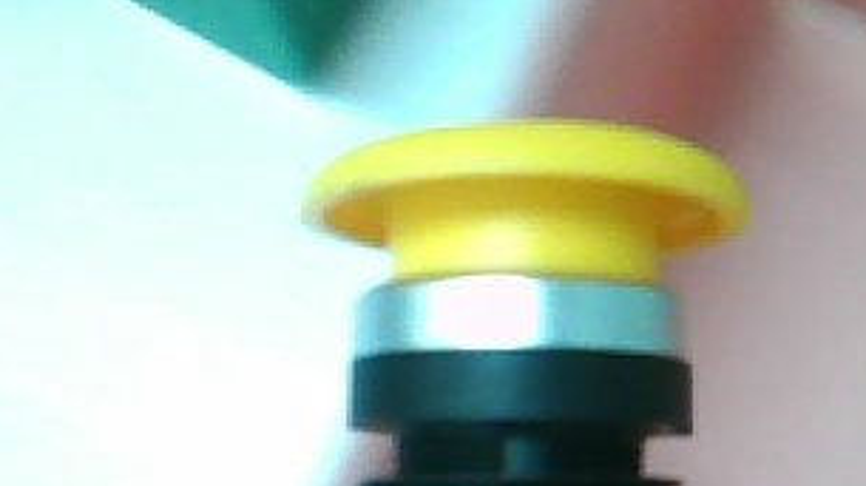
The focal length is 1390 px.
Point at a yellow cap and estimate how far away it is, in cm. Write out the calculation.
Location: (532, 197)
Endpoints: (311, 194), (745, 204)
Size in pixels = sqrt((745 - 311)^2 + (204 - 194)^2) = 434 px
True size ≈ 3.5 cm
Depth = focal length * true size / size in pixels = 1390 * 3.5 / 434 = 11.2 cm
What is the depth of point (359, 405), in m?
0.11
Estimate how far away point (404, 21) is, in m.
0.30
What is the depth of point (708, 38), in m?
0.26
